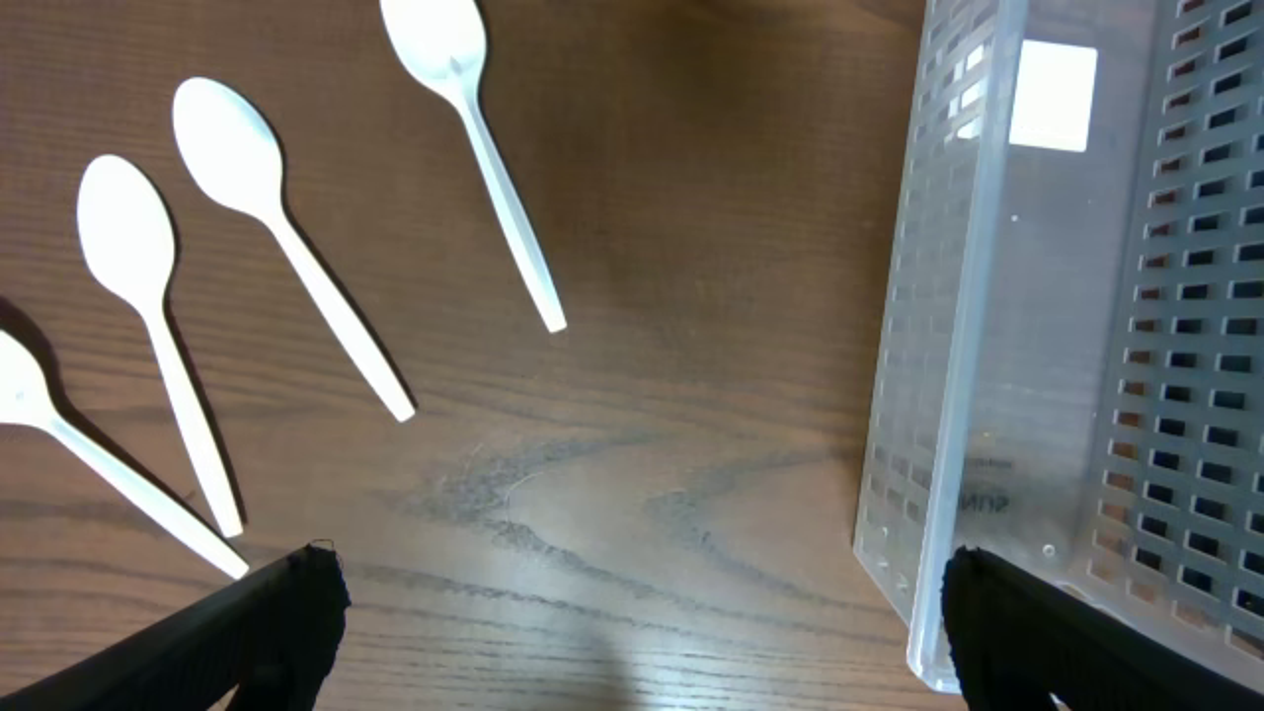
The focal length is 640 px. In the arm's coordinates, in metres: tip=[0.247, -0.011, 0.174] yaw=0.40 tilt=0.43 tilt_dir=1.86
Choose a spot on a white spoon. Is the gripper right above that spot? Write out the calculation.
White spoon: at (125, 226)
Going straight down, the gripper lands at: (612, 422)
Gap right in the picture ~ -0.206 m
Gap up in the picture ~ 0.082 m
Picture right, in the arm's axes = (cos(yaw), sin(yaw)) = (cos(0.40), sin(0.40)) = (0.921, 0.389)
Picture up, in the arm's axes = (-sin(yaw), cos(yaw)) = (-0.389, 0.921)
Move = gap right * picture right + gap up * picture up = -0.206 * (0.921, 0.389) + 0.082 * (-0.389, 0.921) = (-0.222, -0.005) m
Target = tip + move = (0.247, -0.011) + (-0.222, -0.005) = (0.025, -0.016) m
Length of the move = sqrt((-0.222)**2 + (-0.005)**2) = 0.222 m
Lined up (within 0.02 m)? 0.222 >= 0.02, so no
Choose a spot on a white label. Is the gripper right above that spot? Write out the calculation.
White label: at (1055, 66)
Going straight down, the gripper lands at: (612, 422)
Gap right in the picture ~ 0.191 m
Gap up in the picture ~ 0.158 m
Picture right, in the arm's axes = (cos(yaw), sin(yaw)) = (cos(0.40), sin(0.40)) = (0.921, 0.389)
Picture up, in the arm's axes = (-sin(yaw), cos(yaw)) = (-0.389, 0.921)
Move = gap right * picture right + gap up * picture up = 0.191 * (0.921, 0.389) + 0.158 * (-0.389, 0.921) = (0.114, 0.220) m
Target = tip + move = (0.247, -0.011) + (0.114, 0.220) = (0.361, 0.209) m
Length of the move = sqrt(0.114**2 + 0.220**2) = 0.248 m
Lined up (within 0.02 m)? 0.248 >= 0.02, so no
